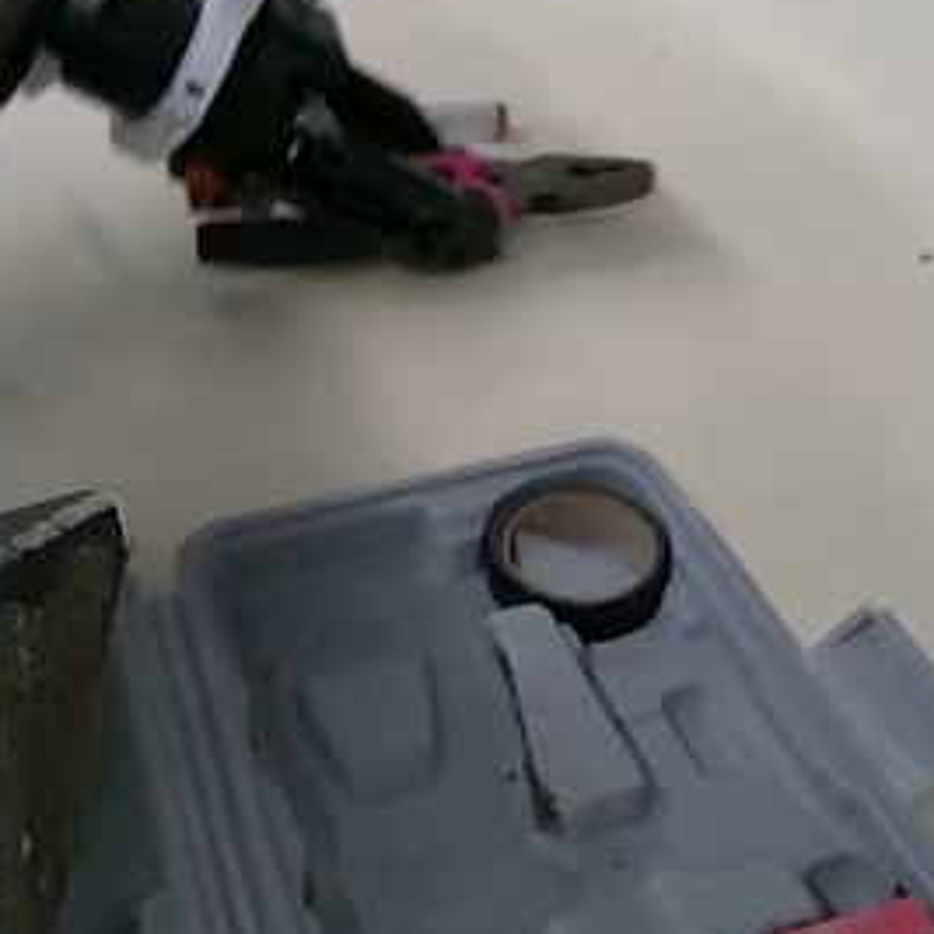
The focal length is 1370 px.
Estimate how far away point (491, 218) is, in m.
0.43
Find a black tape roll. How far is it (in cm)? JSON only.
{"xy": [578, 512], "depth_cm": 33.1}
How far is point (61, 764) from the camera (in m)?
0.09
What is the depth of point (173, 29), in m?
0.36
